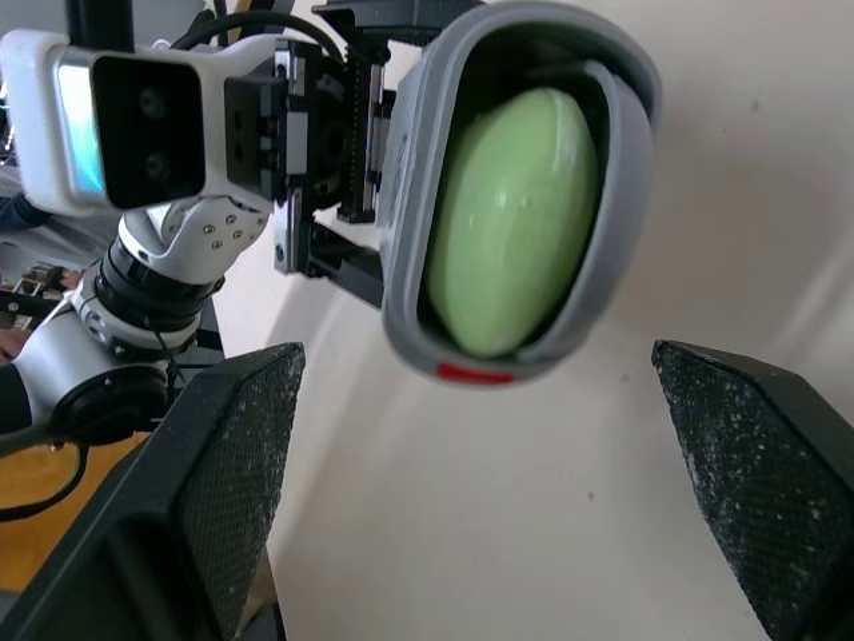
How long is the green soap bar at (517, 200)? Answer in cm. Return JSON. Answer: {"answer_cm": 4.1}
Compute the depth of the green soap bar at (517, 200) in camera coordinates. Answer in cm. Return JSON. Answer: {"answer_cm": 7.1}
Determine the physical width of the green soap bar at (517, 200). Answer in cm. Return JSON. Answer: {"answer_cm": 2.3}
